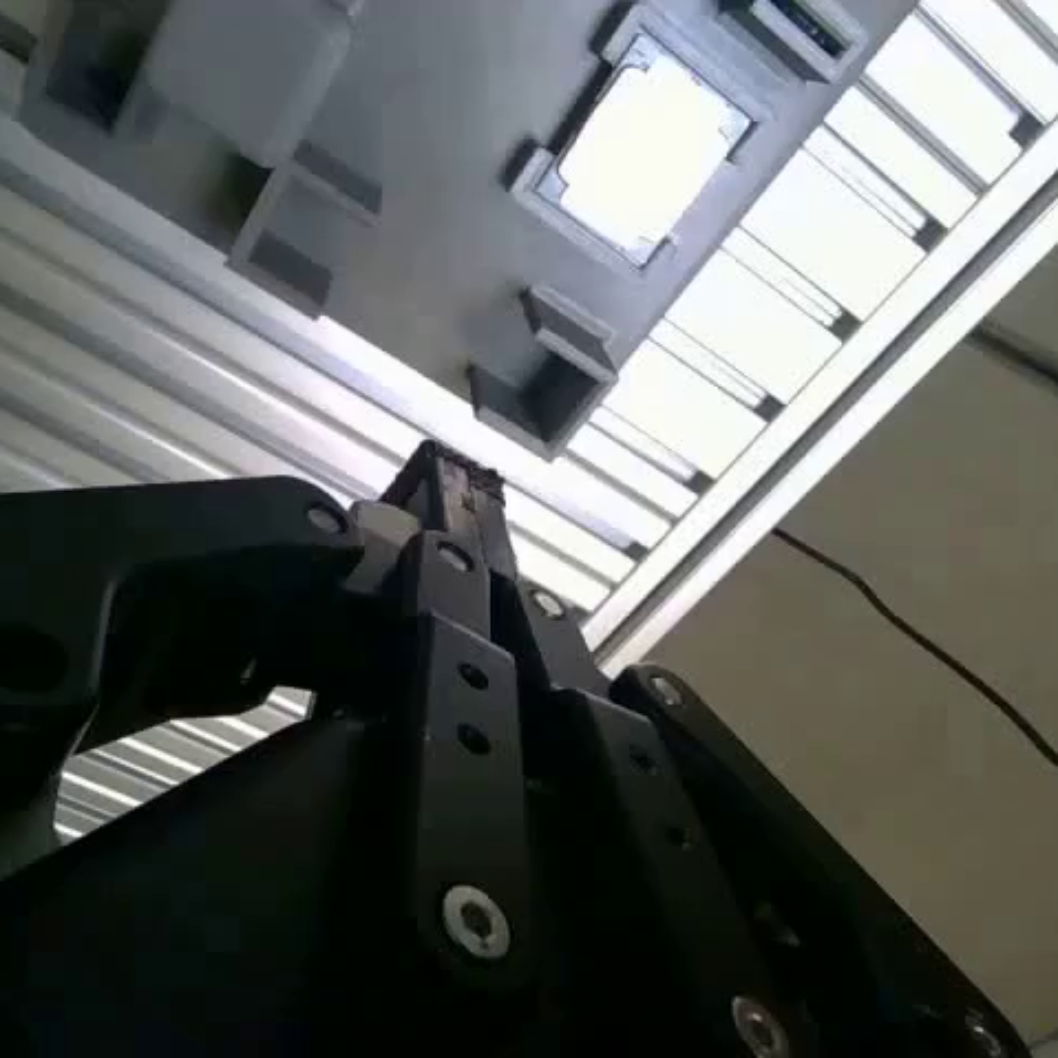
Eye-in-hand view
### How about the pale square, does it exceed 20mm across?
yes

